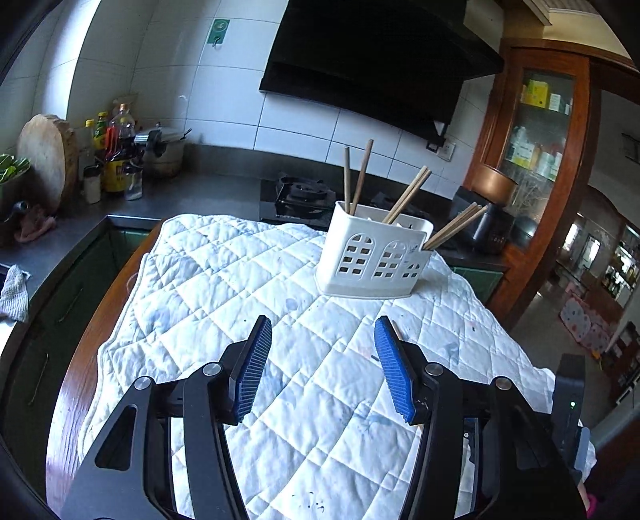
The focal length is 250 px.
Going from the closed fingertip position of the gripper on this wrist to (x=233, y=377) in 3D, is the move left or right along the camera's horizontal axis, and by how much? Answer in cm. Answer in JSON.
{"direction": "left", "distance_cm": 3.0}

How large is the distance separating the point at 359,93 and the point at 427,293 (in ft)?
2.805

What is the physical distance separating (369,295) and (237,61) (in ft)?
3.354

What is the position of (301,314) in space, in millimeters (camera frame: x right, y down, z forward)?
(-32, 80, 351)

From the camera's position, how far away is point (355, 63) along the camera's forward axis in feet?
2.485

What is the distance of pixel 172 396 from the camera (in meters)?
0.064

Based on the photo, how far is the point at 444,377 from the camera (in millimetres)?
69

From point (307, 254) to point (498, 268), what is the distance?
0.940m

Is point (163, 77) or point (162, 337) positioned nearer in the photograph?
point (162, 337)

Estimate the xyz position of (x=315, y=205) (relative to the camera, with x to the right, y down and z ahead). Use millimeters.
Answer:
(-26, -180, 820)

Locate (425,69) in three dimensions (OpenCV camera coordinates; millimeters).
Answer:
(467, -856, 800)

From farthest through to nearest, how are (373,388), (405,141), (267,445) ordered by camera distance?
(405,141) → (373,388) → (267,445)

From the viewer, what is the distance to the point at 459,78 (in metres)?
0.832

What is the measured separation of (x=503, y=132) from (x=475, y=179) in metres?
0.455

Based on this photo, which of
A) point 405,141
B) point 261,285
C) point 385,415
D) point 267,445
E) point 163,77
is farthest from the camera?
point 405,141

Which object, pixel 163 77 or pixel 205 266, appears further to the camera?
pixel 163 77

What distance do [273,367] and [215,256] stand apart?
0.797 ft

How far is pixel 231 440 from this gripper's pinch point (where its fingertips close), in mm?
164

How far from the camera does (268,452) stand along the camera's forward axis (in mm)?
171

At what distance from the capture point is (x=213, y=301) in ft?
1.057

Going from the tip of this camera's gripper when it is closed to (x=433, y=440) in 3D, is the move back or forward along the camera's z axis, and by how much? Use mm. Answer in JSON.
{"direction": "back", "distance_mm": 85}

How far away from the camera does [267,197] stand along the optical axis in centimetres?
81.0

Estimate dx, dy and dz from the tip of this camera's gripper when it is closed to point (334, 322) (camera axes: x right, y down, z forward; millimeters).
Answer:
(17, 58, 221)

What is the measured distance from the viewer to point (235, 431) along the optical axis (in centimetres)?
18.2

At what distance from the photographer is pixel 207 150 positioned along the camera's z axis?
0.886 metres

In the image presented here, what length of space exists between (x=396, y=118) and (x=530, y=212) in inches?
32.40
